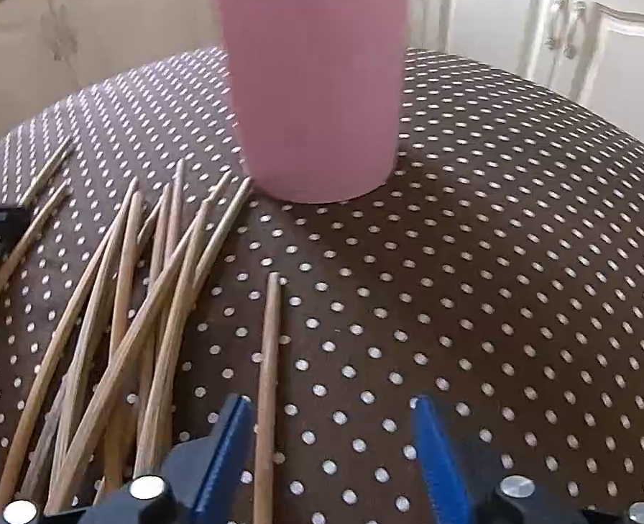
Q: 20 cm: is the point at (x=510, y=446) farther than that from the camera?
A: Nope
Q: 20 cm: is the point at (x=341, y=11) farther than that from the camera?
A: Nope
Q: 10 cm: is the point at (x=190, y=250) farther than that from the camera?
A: Yep
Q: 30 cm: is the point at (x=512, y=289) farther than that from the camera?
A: Nope
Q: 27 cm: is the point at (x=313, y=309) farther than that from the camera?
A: Nope
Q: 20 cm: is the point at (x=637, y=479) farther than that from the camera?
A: Nope
